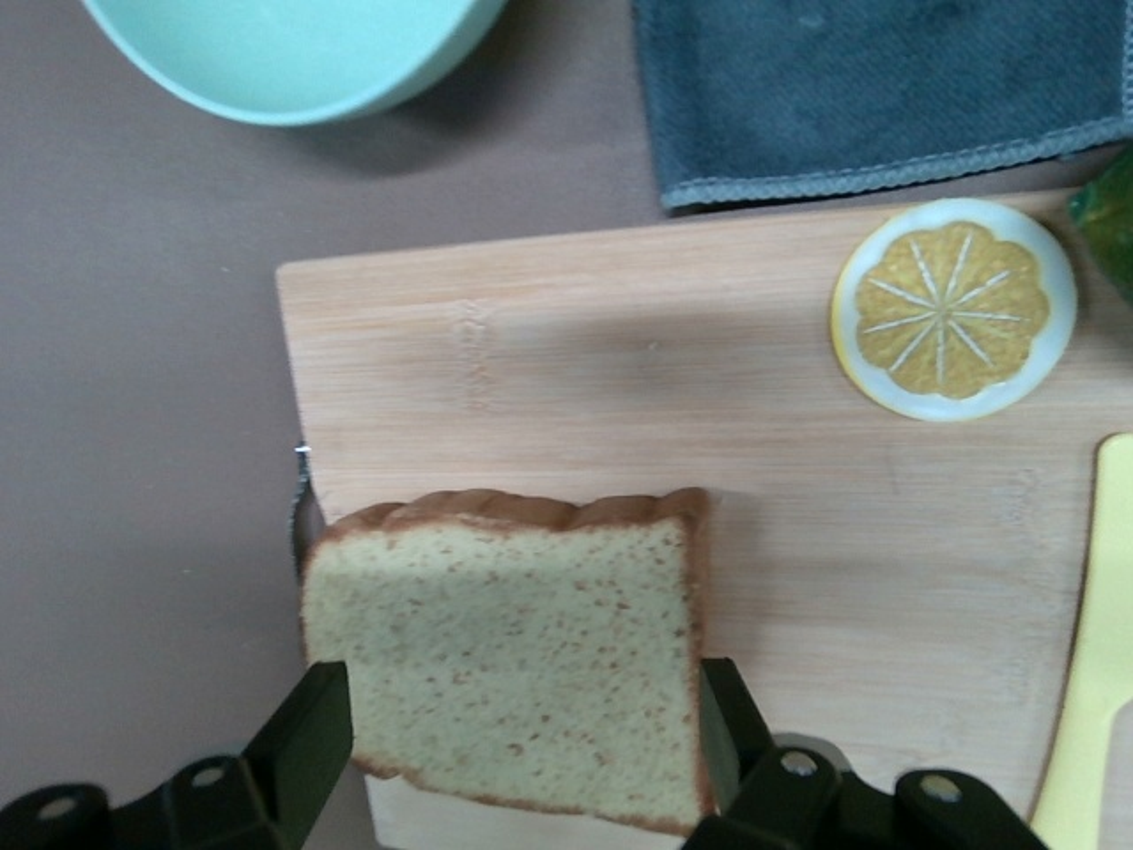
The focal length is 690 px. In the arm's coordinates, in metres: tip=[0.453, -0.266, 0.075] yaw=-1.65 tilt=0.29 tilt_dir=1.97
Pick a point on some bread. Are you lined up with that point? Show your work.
Bread: pixel (517, 636)
Spot straight below the gripper: (576, 582)
Error right in the picture ≈ -0.019 m
Error up in the picture ≈ -0.022 m
Picture right, in the arm's axes = (cos(yaw), sin(yaw)) = (cos(-1.65), sin(-1.65)) = (-0.079, -0.997)
Picture up, in the arm's axes = (-sin(yaw), cos(yaw)) = (0.997, -0.079)
Move = error right × picture right + error up × picture up = -0.019 × (-0.079, -0.997) + (-0.022) × (0.997, -0.079) = (-0.020, 0.021) m
Goal = tip + move = (0.453, -0.266) + (-0.020, 0.021) = (0.433, -0.245) m
Distance to move = √((-0.020)² + 0.021²) = 0.029 m
Lined up (within 0.02 m)? 0.029 ≥ 0.02, so no
